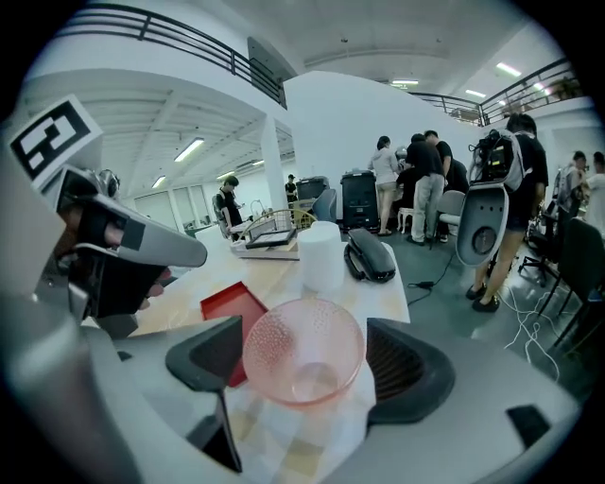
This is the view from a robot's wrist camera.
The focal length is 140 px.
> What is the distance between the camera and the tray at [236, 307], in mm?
240 millimetres.
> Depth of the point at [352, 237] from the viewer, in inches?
The point at [352, 237] sits about 13.1 inches away.
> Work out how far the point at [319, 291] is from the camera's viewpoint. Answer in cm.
That's 25.8 centimetres.
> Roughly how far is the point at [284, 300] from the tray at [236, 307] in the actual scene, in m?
They're about 0.090 metres apart.
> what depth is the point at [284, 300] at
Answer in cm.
I'd say 25.3 centimetres.
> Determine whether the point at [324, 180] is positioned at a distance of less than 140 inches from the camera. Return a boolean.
True
